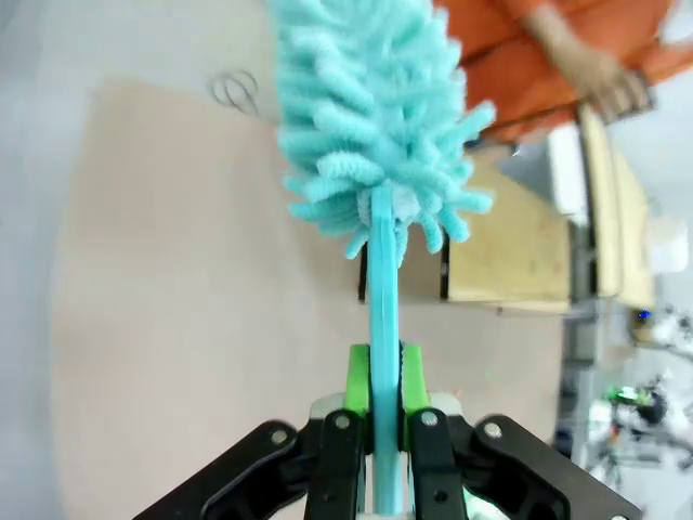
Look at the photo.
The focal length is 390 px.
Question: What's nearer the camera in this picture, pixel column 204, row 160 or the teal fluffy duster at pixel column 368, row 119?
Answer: teal fluffy duster at pixel column 368, row 119

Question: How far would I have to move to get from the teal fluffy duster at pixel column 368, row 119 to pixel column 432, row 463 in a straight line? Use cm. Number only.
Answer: 11.0

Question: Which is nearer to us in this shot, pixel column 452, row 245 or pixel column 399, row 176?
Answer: pixel column 399, row 176

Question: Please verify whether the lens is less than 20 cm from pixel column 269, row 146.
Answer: no

